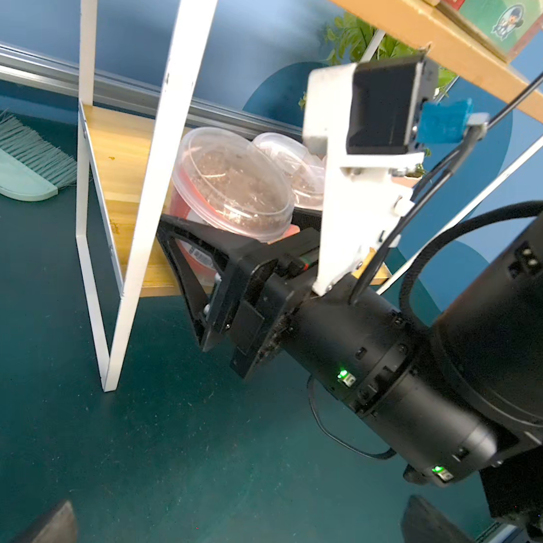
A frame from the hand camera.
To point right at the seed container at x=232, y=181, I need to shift 0 cm left and 7 cm up.
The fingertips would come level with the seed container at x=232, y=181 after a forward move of 14 cm.
